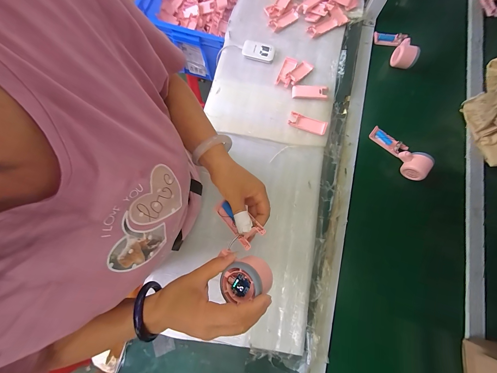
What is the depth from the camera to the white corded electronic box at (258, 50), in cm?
65.0
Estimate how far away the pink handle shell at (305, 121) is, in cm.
59.0
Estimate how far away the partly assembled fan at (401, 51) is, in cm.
65.2
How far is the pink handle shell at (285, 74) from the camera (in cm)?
63.1
